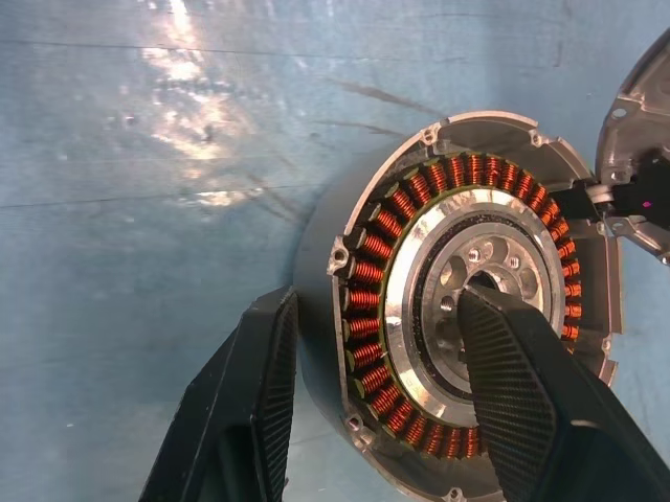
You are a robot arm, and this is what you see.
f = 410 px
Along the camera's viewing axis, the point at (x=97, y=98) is 98 mm out.
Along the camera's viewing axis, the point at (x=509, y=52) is 141 mm out.
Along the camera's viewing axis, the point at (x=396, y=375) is 99 mm out.
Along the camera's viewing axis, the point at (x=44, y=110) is 95 mm out.
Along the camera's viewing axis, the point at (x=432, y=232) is 100 mm out.
